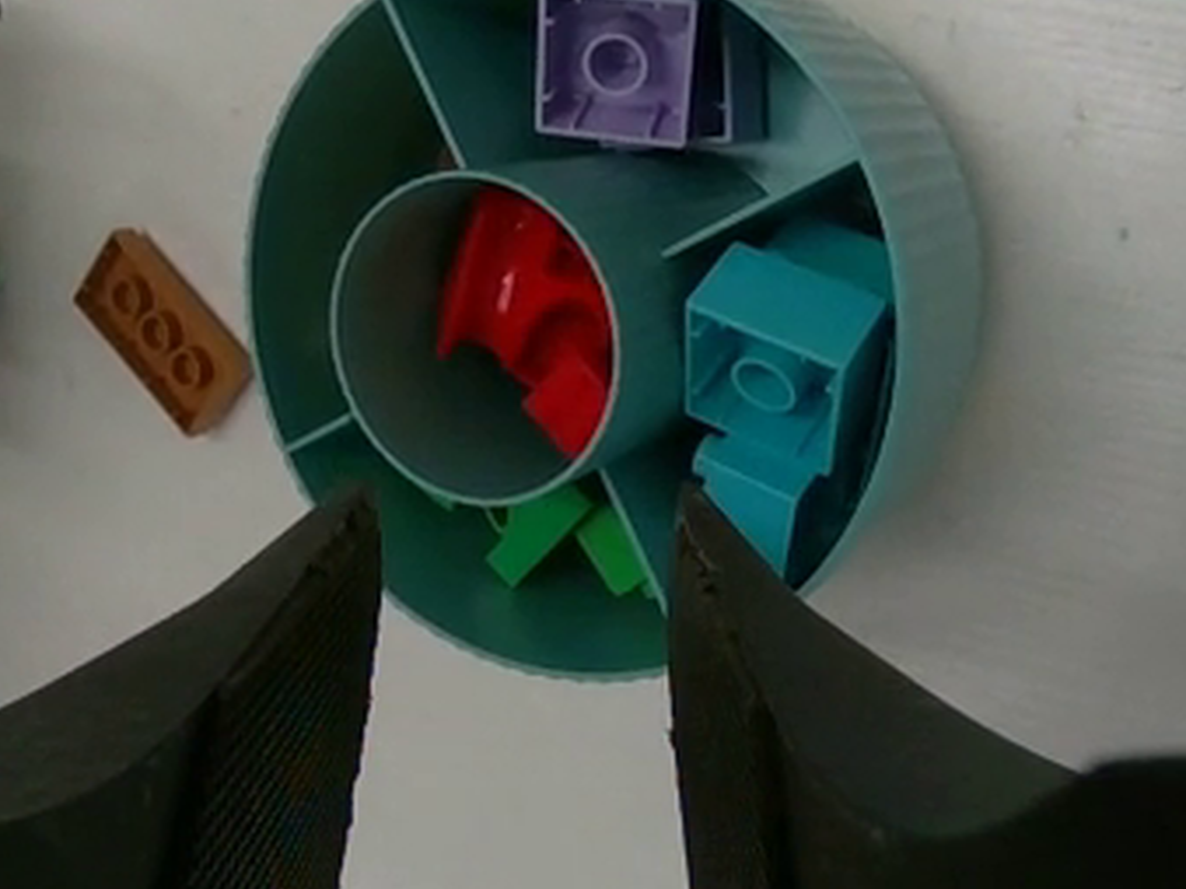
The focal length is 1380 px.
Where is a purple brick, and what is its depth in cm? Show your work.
Position in the image: (620, 43)
Edges: (541, 60), (695, 66)
Size in the image = √((695 − 541)² + (66 − 60)²) = 154 px
True size ≈ 3.2 cm
Distance = focal length × true size ÷ size in the image = 1380 × 3.2 ÷ 154 = 28.7 cm
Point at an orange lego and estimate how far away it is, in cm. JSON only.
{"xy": [183, 355], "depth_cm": 43.4}
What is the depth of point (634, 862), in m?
0.396
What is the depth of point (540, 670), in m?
0.286
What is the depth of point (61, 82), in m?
0.453
